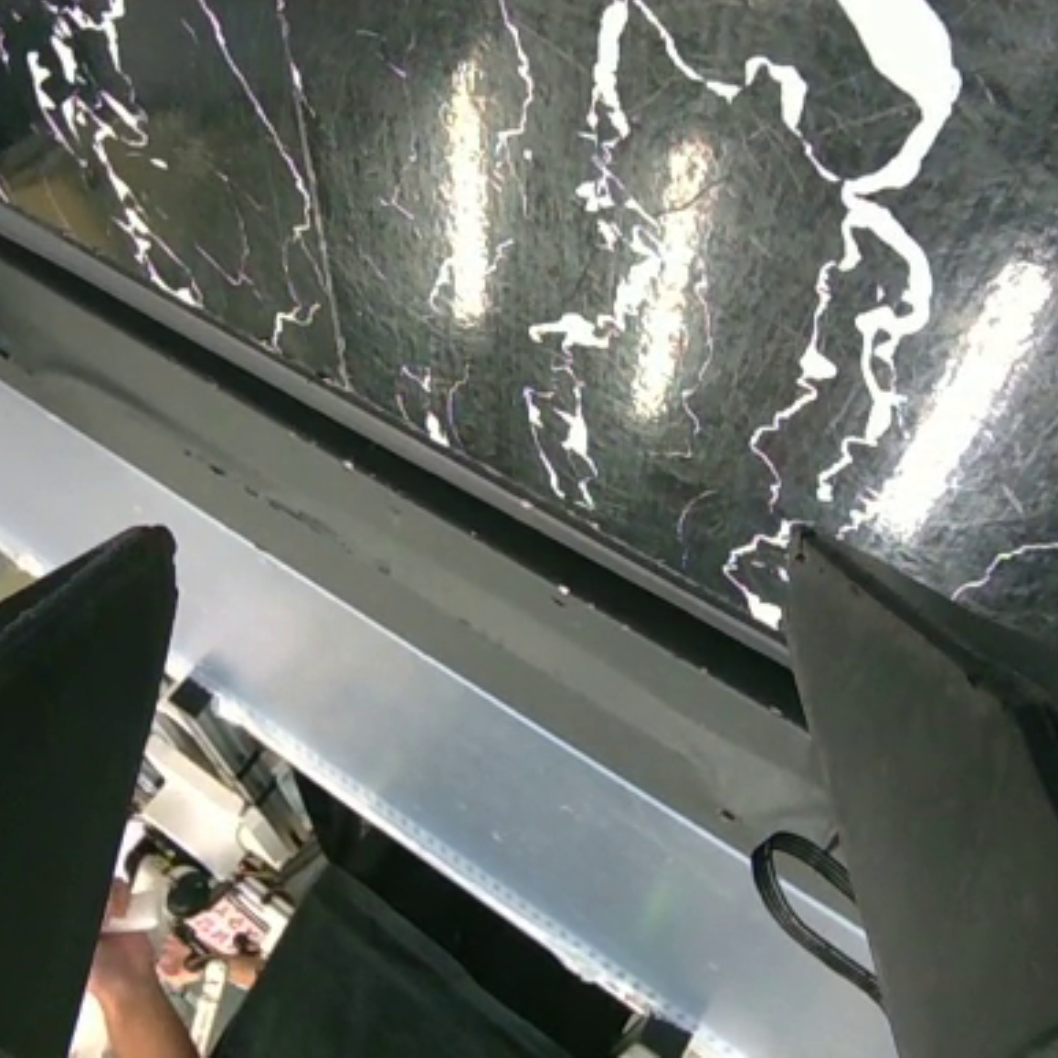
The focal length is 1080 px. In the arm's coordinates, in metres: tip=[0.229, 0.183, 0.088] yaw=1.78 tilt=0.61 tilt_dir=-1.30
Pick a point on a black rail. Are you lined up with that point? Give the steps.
Black rail: at (423, 486)
Going straight down, the gripper lands at: (739, 220)
Gap right in the image: about -0.085 m
Gap up in the image: about -0.162 m
Image right, in the arm's axes = (cos(yaw), sin(yaw)) = (cos(1.78), sin(1.78)) = (-0.208, 0.978)
Image up, in the arm's axes = (-sin(yaw), cos(yaw)) = (-0.978, -0.208)
Move = gap right * image right + gap up * image up = -0.085 * (-0.208, 0.978) + (-0.162) * (-0.978, -0.208) = (0.176, -0.049) m
New position = tip + move = (0.229, 0.183) + (0.176, -0.049) = (0.405, 0.134) m
Distance to move = sqrt(0.176^2 + (-0.049)^2) = 0.183 m
Lined up (within 0.02 m)? 0.183 >= 0.02, so no
